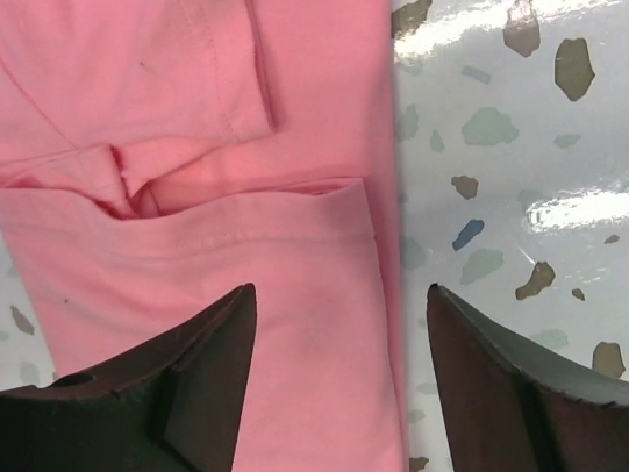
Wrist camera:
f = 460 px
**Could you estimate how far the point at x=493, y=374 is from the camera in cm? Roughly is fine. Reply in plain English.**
From the viewpoint of this photo, the point at x=493, y=374 is 8 centimeters away.

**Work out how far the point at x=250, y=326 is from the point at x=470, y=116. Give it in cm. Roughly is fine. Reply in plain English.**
The 3D distance between the point at x=250, y=326 and the point at x=470, y=116 comes to 11 centimeters.

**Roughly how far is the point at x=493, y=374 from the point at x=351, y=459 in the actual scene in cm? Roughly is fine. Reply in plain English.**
Going straight from the point at x=493, y=374 to the point at x=351, y=459 covers 19 centimeters.

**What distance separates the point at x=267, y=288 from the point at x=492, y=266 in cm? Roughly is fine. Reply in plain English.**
The distance of the point at x=267, y=288 from the point at x=492, y=266 is about 10 centimeters.

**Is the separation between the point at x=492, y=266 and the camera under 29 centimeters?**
Yes

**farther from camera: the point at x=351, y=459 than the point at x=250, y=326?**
Yes

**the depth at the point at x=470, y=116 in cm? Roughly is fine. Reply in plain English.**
Measured from the camera, the point at x=470, y=116 is 17 centimeters away.

